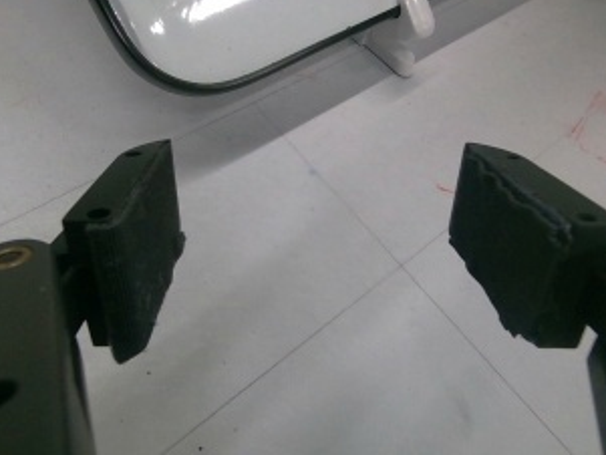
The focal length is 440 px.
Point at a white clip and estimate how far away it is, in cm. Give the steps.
Position in the image: (389, 37)
Endpoints: (382, 61), (428, 5)
Size in pixels = √((428 - 382)² + (61 - 5)²) = 72 px
Actual size ≈ 3.2 cm
Depth = focal length × actual size / size in pixels = 440 × 3.2 / 72 = 19.6 cm
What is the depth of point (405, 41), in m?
0.191
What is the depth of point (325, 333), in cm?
14.3
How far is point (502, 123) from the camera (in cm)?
20.1
